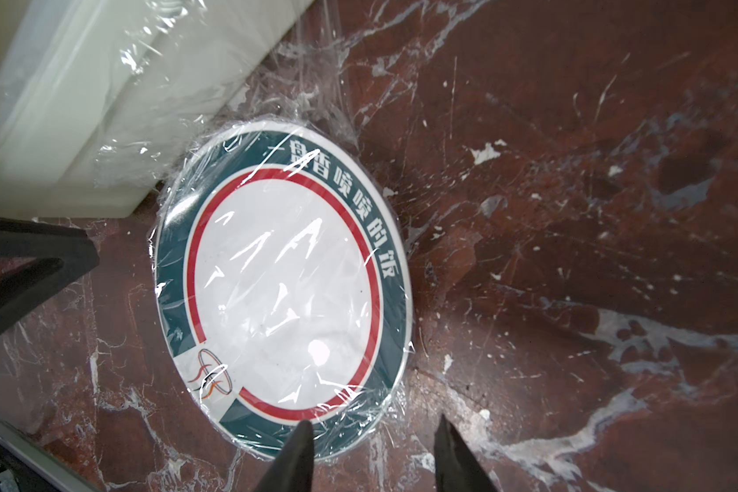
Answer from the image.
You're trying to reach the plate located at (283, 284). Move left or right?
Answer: left
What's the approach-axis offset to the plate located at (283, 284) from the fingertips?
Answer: 4 in
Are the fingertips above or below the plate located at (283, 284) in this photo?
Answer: below
